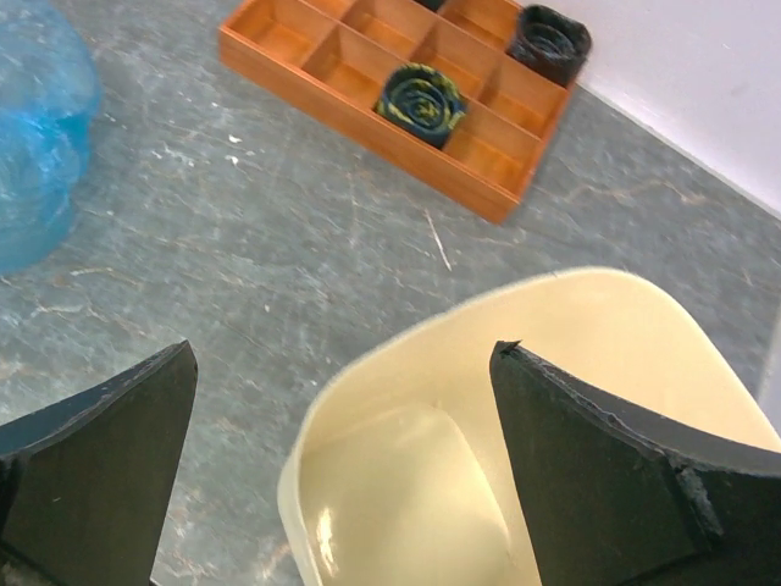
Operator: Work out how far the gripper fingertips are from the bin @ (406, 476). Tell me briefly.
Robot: The bin @ (406, 476) lies roughly 12.8 inches from the fingertips.
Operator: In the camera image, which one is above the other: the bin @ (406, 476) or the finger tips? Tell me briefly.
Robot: The finger tips appear above the bin @ (406, 476) in the camera image.
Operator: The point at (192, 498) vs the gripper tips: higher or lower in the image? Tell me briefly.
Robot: The point at (192, 498) is lower in the image.
